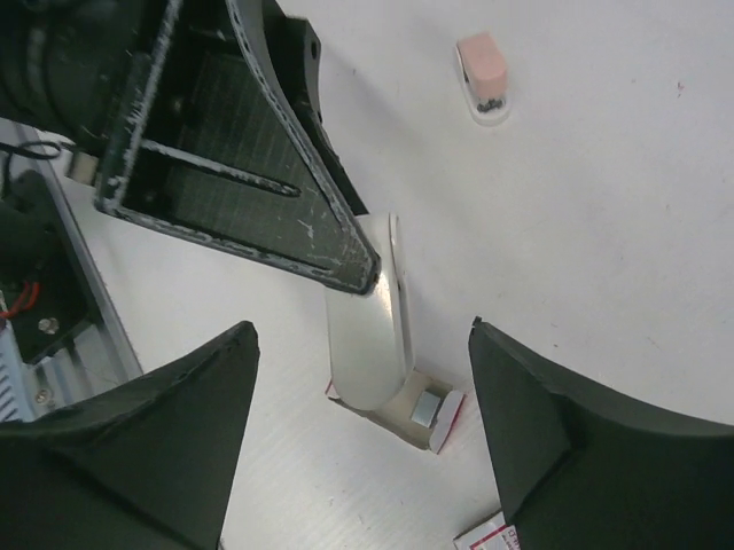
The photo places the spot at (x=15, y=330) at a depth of 35.9 cm.
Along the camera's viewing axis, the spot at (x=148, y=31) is 13.5 cm out.
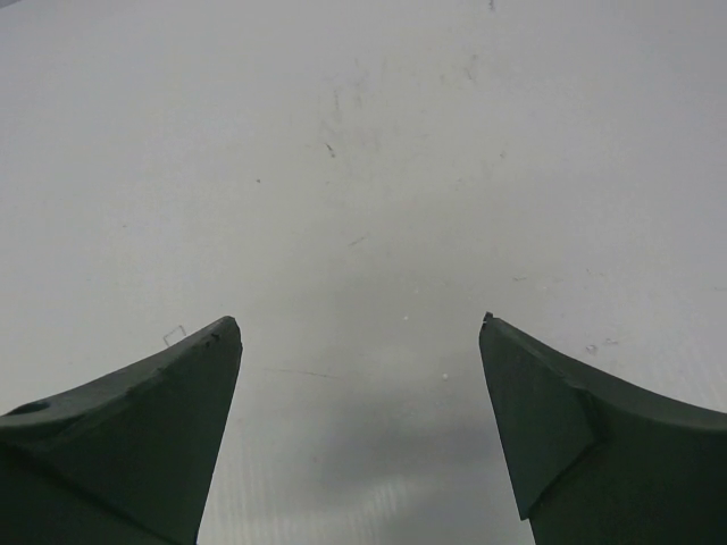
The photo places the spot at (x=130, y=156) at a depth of 32.2 cm.
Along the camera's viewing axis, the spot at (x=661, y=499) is 6.2 cm out.
